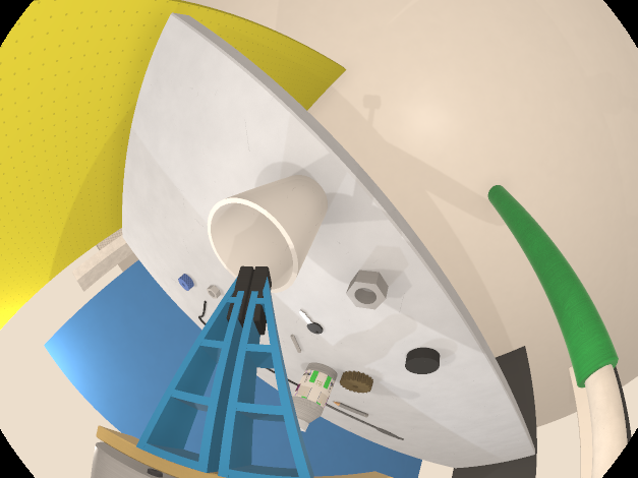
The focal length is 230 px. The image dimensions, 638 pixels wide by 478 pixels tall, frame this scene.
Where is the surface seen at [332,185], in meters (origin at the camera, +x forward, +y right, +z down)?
(0.176, 0.010, -0.042)

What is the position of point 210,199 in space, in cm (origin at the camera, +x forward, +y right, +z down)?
(23.5, -12.1, -4.3)

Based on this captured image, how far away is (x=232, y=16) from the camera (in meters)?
0.213

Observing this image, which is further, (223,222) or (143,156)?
(143,156)

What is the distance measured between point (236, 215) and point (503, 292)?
52.74 inches

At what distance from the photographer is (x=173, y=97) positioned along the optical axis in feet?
0.596

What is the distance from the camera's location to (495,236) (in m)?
0.836

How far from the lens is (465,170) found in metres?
0.766

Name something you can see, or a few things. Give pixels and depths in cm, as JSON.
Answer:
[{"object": "gear", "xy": [356, 381], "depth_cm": 29.7}, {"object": "nut", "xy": [366, 296], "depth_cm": 21.2}, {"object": "cap", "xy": [422, 360], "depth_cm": 22.3}, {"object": "key", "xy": [311, 324], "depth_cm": 27.6}, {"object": "cup", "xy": [259, 236], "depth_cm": 17.7}, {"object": "bottle", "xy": [312, 393], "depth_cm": 28.8}]

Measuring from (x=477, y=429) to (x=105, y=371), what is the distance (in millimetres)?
1013

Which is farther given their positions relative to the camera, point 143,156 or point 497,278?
point 497,278

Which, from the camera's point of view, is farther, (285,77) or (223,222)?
(285,77)

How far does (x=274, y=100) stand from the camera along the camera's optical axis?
15.5 centimetres

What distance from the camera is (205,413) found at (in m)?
0.528

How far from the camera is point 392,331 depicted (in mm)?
235

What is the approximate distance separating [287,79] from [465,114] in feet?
2.136

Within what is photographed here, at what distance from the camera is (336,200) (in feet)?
0.597

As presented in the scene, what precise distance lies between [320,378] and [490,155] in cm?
94.4
